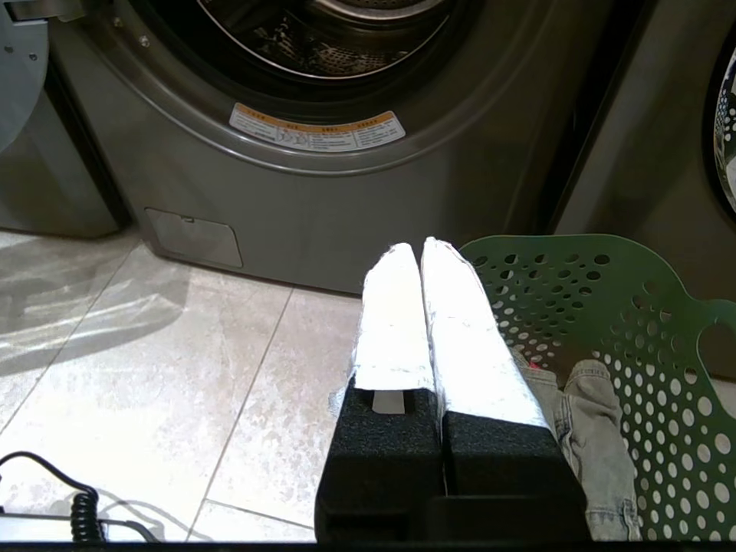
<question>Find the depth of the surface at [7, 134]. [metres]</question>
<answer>Its depth is about 0.63 metres.</answer>
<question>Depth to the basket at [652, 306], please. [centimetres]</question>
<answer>Close to 62 centimetres.</answer>
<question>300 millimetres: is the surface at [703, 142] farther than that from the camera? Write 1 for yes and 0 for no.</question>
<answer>1</answer>
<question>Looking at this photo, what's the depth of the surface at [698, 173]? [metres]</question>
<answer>Looks like 0.57 metres.</answer>
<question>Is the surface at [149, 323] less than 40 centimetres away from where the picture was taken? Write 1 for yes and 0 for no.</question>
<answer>0</answer>
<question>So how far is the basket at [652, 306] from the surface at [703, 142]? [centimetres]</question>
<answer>approx 20 centimetres</answer>
